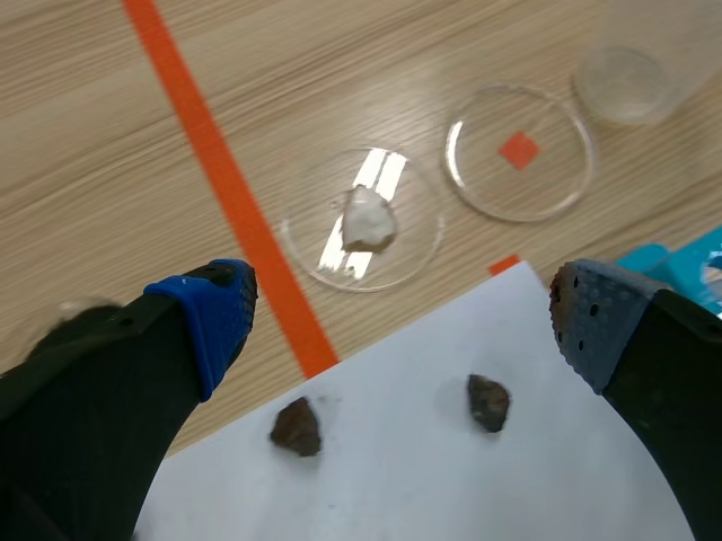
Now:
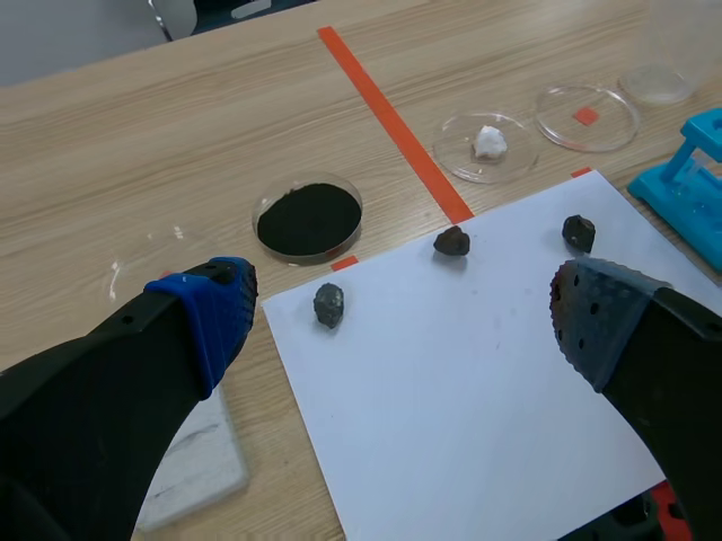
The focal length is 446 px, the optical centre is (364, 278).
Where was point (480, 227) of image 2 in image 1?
[346, 382]
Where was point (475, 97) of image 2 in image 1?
[355, 113]
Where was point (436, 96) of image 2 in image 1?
[294, 112]
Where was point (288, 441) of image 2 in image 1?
out of view
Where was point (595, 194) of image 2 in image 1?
[521, 308]
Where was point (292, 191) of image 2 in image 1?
[61, 323]
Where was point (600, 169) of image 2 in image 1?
[532, 258]
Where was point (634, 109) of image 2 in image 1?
[590, 135]
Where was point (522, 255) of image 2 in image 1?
[406, 433]
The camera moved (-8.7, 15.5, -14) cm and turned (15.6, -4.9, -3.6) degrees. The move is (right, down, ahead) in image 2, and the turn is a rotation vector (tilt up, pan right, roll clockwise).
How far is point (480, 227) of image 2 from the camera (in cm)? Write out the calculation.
In image 1: (346, 382)
Lens distortion: small
Corrected for the turn = (346, 382) rotated by (-15.6, 4.9, 3.6) degrees = (373, 522)
Parallax in y = 522 - 227 = 295 px
Pixels from centre = 522 - 278 = 244 px
Depth = (focal length · move down - pixels from centre · move ahead) / parallax = (446 · 15.5 - 244 · (-14)) / 295 = (6913 - (-3416)) / 295 = 10329 / 295 = 35.0 cm
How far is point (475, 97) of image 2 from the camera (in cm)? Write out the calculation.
In image 1: (355, 113)
Lens distortion: small
Corrected for the turn = (355, 113) rotated by (-15.6, 4.9, 3.6) degrees = (399, 242)
Parallax in y = 242 - 97 = 145 px
Pixels from centre = 242 - 278 = -36 px
Depth = (focal length · move down - pixels from centre · move ahead) / parallax = (446 · 15.5 - (-36) · (-14)) / 145 = (6913 - 504) / 145 = 6409 / 145 = 44.2 cm
